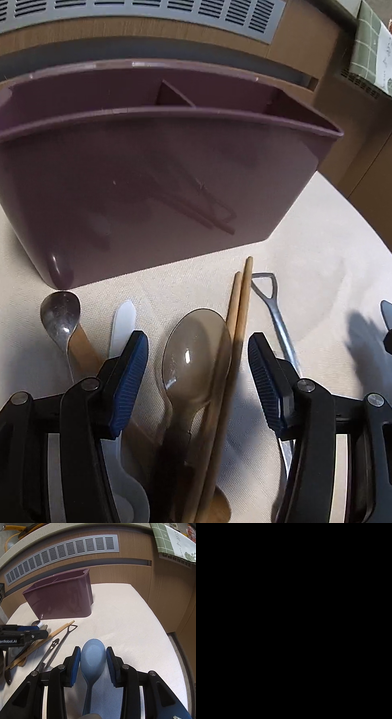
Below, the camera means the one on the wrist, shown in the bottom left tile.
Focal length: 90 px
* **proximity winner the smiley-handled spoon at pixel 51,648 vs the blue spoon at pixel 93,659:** The blue spoon.
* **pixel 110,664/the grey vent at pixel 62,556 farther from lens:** The grey vent at pixel 62,556.
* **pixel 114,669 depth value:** 74 mm.
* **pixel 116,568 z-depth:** 332 mm.
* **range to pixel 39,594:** 184 mm.
